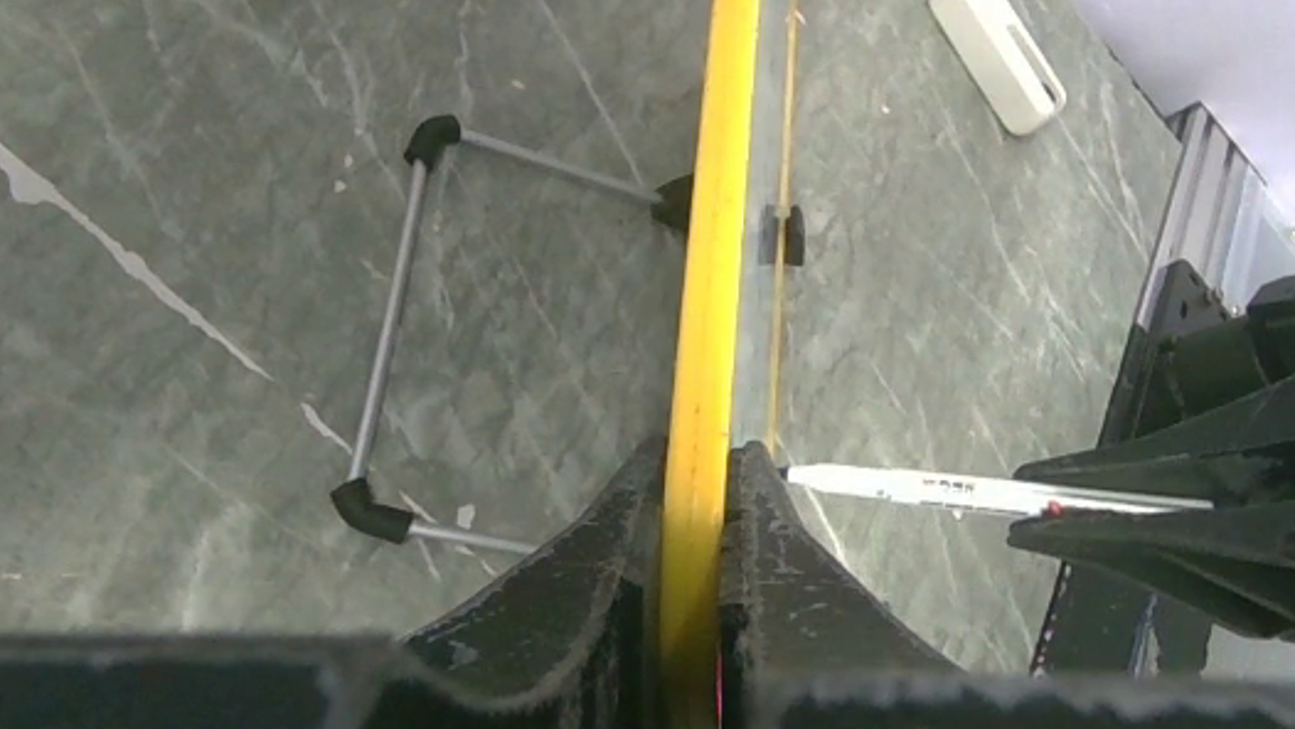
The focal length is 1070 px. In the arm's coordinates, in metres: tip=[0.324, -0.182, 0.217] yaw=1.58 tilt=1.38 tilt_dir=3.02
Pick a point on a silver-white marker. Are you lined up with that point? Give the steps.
Silver-white marker: at (939, 486)
Spot straight below the gripper: (294, 651)
Error right in the image ~ 0.134 m
Error up in the image ~ 0.045 m
Image right, in the arm's axes = (cos(yaw), sin(yaw)) = (cos(1.58), sin(1.58)) = (-0.009, 1.000)
Image up, in the arm's axes = (-sin(yaw), cos(yaw)) = (-1.000, -0.009)
Move = error right * image right + error up * image up = 0.134 * (-0.009, 1.000) + 0.045 * (-1.000, -0.009) = (-0.046, 0.134) m
New position = tip + move = (0.324, -0.182) + (-0.046, 0.134) = (0.278, -0.048) m
Distance to move = sqrt((-0.046)**2 + 0.134**2) = 0.142 m
Lined up (within 0.02 m)? 0.142 >= 0.02, so no
